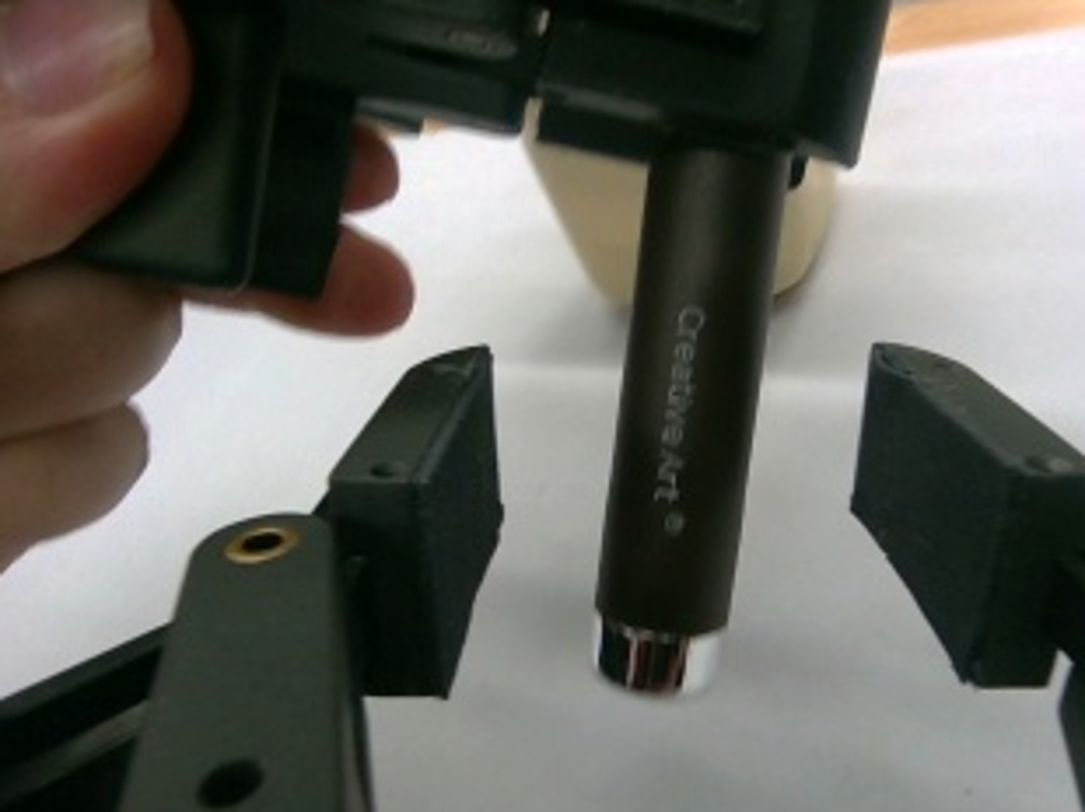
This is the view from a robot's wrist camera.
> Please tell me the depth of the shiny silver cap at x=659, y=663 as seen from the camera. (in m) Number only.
0.098
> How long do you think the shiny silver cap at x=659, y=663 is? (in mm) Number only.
16
